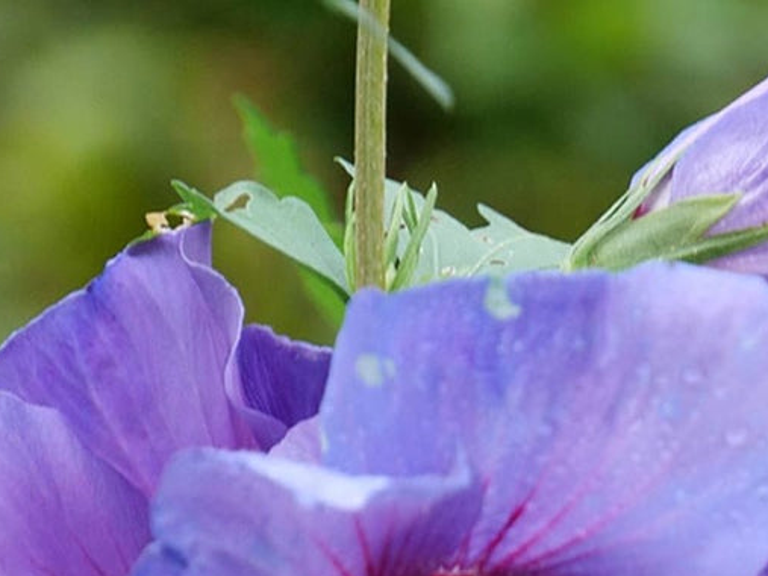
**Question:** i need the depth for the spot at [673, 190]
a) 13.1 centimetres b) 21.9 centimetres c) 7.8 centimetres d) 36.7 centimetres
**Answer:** d) 36.7 centimetres

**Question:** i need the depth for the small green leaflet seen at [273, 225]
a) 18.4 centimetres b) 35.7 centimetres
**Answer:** b) 35.7 centimetres

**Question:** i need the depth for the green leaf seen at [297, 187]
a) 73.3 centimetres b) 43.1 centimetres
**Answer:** b) 43.1 centimetres

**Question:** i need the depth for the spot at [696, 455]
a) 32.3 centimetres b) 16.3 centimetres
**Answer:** a) 32.3 centimetres

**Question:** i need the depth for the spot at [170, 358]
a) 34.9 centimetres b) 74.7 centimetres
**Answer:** a) 34.9 centimetres

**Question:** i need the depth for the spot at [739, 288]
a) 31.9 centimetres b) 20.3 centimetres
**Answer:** a) 31.9 centimetres

